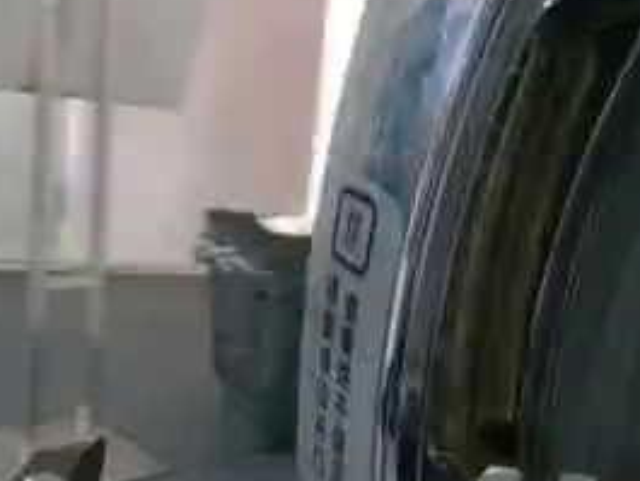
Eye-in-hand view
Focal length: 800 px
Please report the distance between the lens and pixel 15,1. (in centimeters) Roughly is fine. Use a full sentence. Pixel 15,1 sits 140 cm from the camera.
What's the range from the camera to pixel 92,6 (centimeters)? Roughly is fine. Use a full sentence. The depth of pixel 92,6 is 151 cm.
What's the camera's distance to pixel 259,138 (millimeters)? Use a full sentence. The distance from the camera to pixel 259,138 is 3786 mm.
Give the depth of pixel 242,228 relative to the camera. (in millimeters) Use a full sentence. The camera is separated from pixel 242,228 by 1979 mm.
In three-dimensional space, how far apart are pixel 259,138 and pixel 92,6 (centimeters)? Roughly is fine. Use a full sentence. Pixel 259,138 and pixel 92,6 are 228 cm apart.
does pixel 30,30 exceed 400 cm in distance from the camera no
